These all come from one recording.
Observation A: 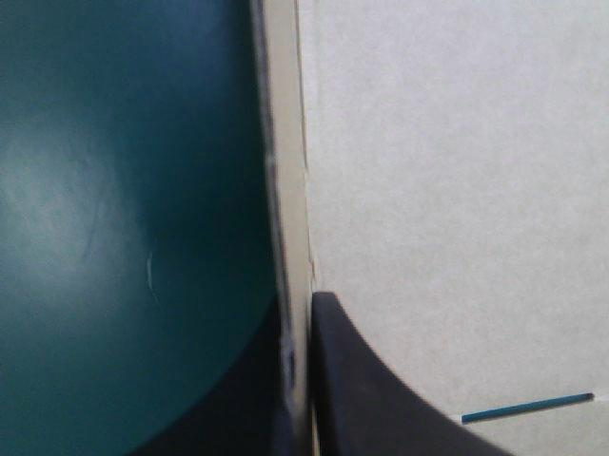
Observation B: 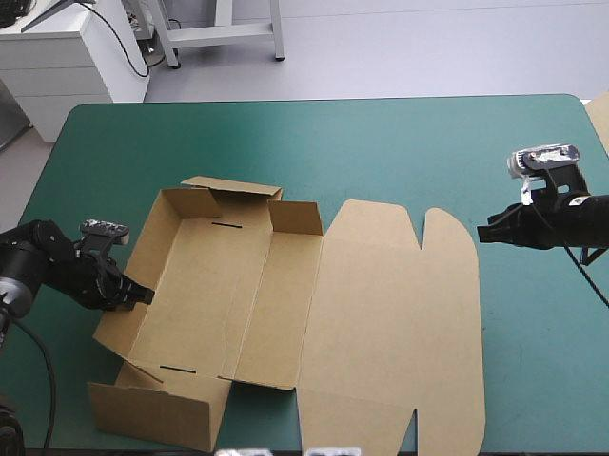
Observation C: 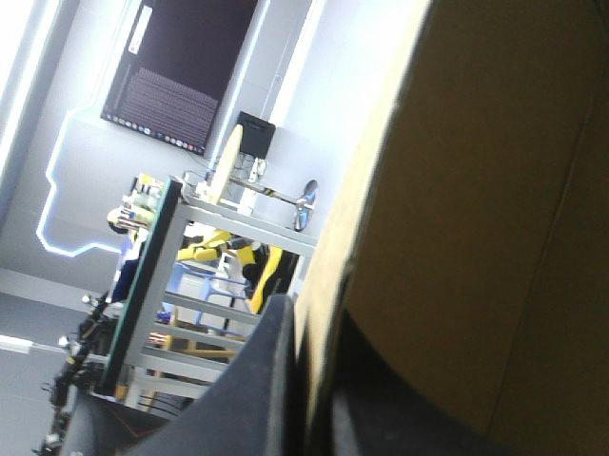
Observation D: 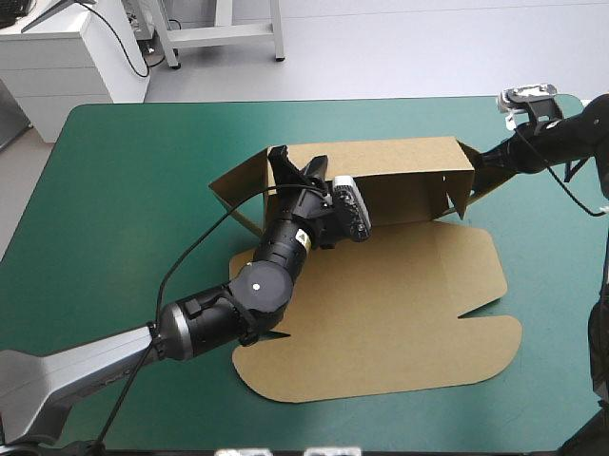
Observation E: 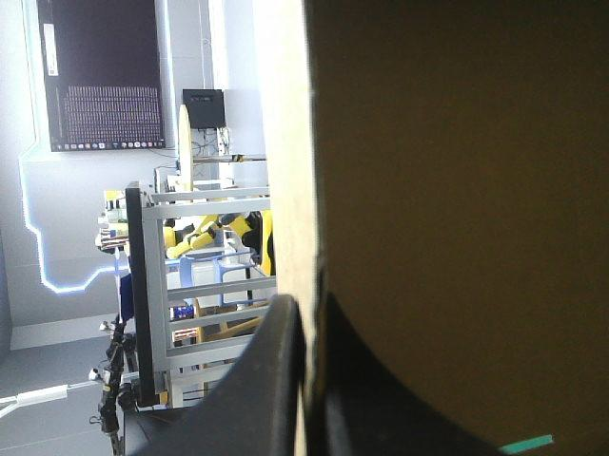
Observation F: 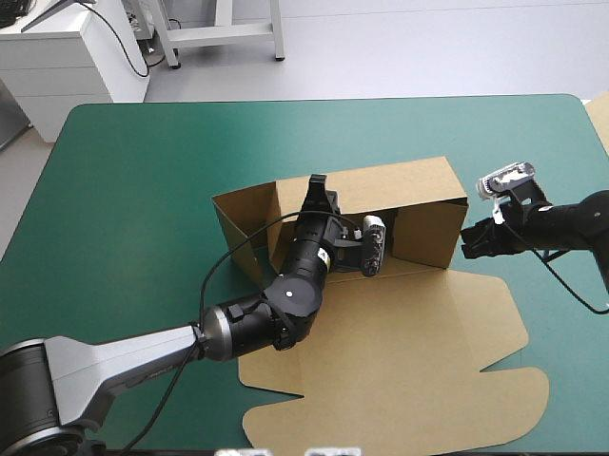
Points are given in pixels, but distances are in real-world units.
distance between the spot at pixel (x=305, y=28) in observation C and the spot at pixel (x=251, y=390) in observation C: 746 centimeters
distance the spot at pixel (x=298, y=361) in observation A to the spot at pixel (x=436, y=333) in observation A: 13 centimeters
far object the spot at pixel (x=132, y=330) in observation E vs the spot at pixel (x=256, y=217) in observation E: The spot at pixel (x=256, y=217) in observation E
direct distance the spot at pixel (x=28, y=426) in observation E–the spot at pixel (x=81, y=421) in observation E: 49 centimeters
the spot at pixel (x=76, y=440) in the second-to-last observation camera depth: 436 centimeters
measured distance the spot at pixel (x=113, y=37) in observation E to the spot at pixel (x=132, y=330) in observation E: 513 centimeters
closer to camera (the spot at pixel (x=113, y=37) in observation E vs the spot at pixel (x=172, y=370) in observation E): The spot at pixel (x=172, y=370) in observation E
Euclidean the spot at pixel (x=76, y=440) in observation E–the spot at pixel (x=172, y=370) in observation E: 319 centimeters
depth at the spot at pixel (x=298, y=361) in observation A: 9 centimeters
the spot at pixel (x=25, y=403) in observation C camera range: 431 centimeters
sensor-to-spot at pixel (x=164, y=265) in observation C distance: 182 centimeters
